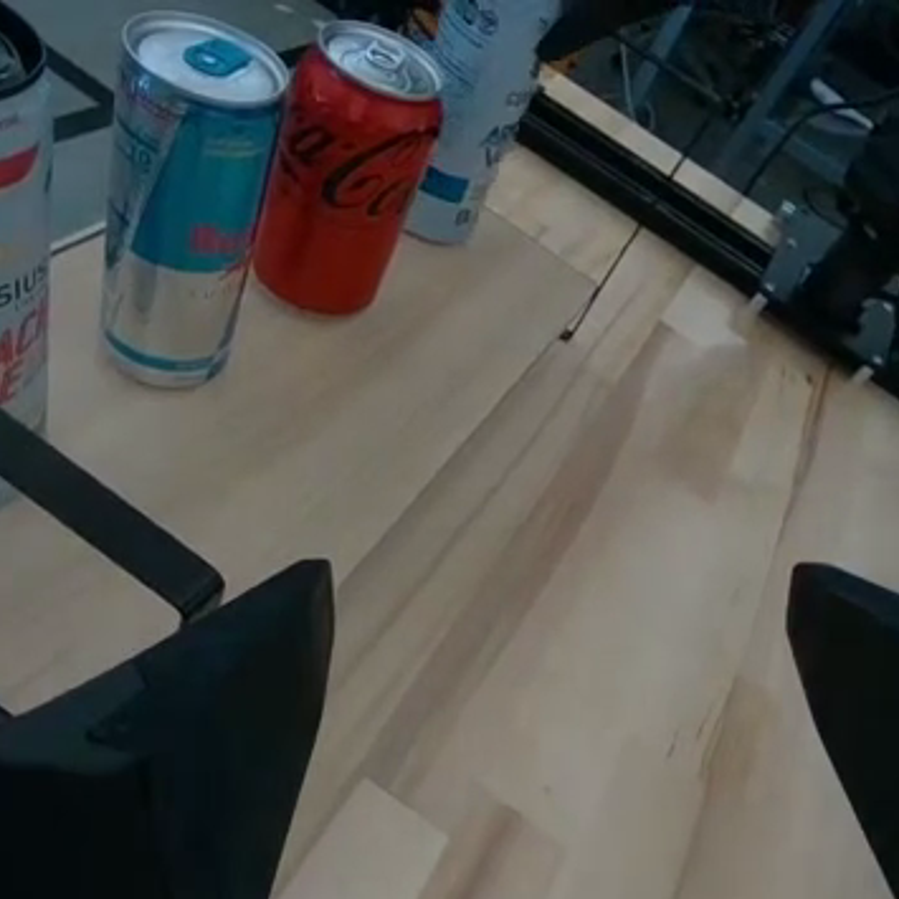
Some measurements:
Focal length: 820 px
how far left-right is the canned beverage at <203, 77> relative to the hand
Left by 0.106 metres.
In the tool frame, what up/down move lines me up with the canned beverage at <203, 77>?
Up by 0.083 metres.
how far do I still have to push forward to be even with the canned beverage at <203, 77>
0.187 metres.
